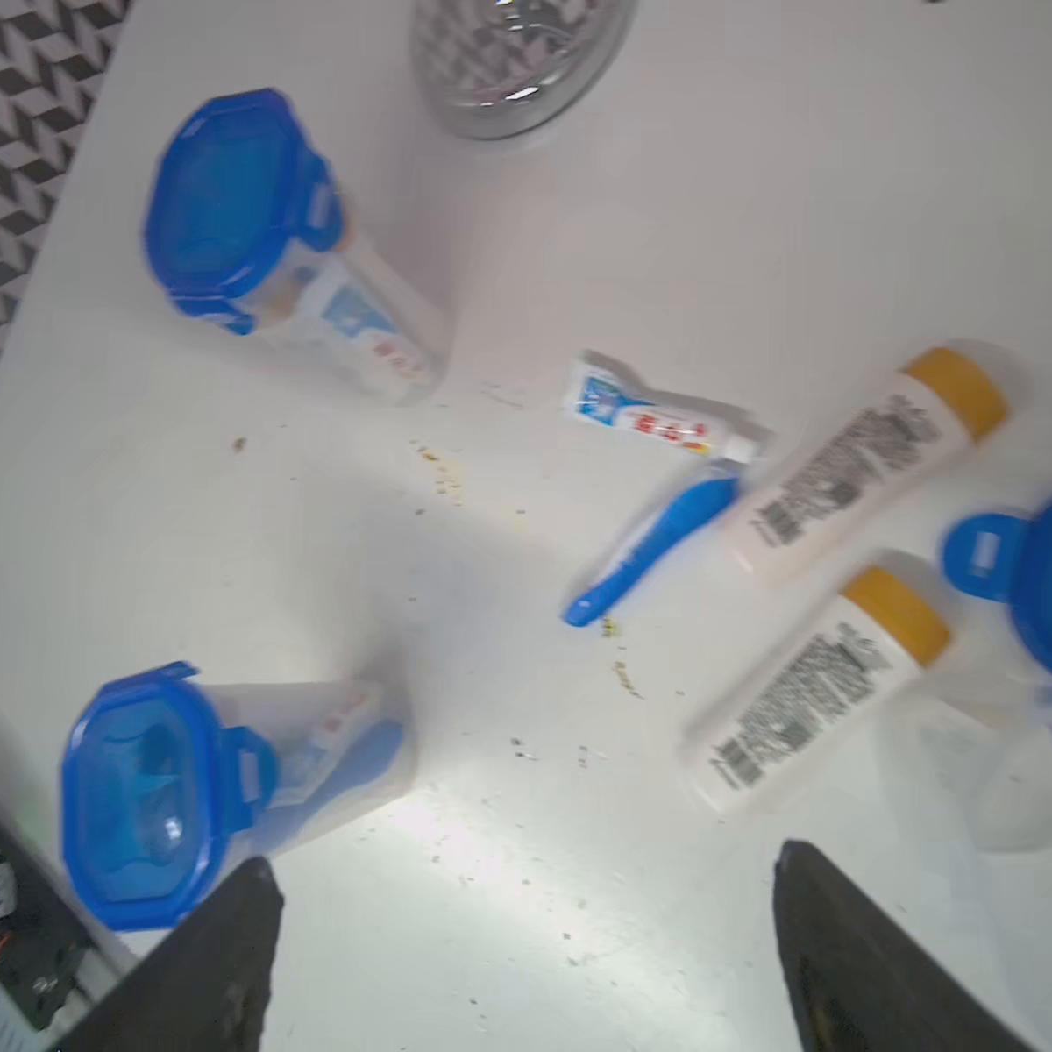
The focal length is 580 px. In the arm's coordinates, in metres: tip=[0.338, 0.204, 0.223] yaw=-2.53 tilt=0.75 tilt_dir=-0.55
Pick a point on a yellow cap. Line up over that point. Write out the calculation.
Yellow cap: pixel (879, 593)
Where the gripper would land: (646, 755)
Error right in the image ≈ 0.100 m
Error up in the image ≈ 0.066 m
Image right, in the arm's axes = (cos(yaw), sin(yaw)) = (cos(-2.53), sin(-2.53)) = (-0.819, -0.574)
Image up, in the arm's axes = (-sin(yaw), cos(yaw)) = (0.574, -0.819)
Move = error right × image right + error up × image up = 0.100 × (-0.819, -0.574) + 0.066 × (0.574, -0.819) = (-0.044, -0.111) m
New position = tip + move = (0.338, 0.204) + (-0.044, -0.111) = (0.294, 0.093) m
Length of the move = √((-0.044)² + (-0.111)²) = 0.119 m
Lined up before the move (within 0.02 m)? 0.119 ≥ 0.02, so no
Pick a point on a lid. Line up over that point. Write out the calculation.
Lid: pixel (167, 779)
Where the gripper would land: (646, 755)
Error right in the image ≈ -0.152 m
Error up in the image ≈ -0.002 m
Image right, in the arm's axes = (cos(yaw), sin(yaw)) = (cos(-2.53), sin(-2.53)) = (-0.819, -0.574)
Image up, in the arm's axes = (-sin(yaw), cos(yaw)) = (0.574, -0.819)
Move = error right × image right + error up × image up = -0.152 × (-0.819, -0.574) + (-0.002) × (0.574, -0.819) = (0.123, 0.089) m
New position = tip + move = (0.338, 0.204) + (0.123, 0.089) = (0.461, 0.293) m
Length of the move = √(0.123² + 0.089²) = 0.152 m
Lined up before the move (within 0.02 m)? 0.152 ≥ 0.02, so no
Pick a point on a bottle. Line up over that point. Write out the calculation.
Bottle: pixel (938, 407)
Where the gripper would land: (646, 755)
Error right in the image ≈ 0.128 m
Error up in the image ≈ 0.137 m
Image right, in the arm's axes = (cos(yaw), sin(yaw)) = (cos(-2.53), sin(-2.53)) = (-0.819, -0.574)
Image up, in the arm's axes = (-sin(yaw), cos(yaw)) = (0.574, -0.819)
Move = error right × image right + error up × image up = 0.128 × (-0.819, -0.574) + 0.137 × (0.574, -0.819) = (-0.026, -0.186) m
New position = tip + move = (0.338, 0.204) + (-0.026, -0.186) = (0.312, 0.018) m
Length of the move = √((-0.026)² + (-0.186)²) = 0.188 m
Lined up before the move (within 0.02 m)? 0.188 ≥ 0.02, so no
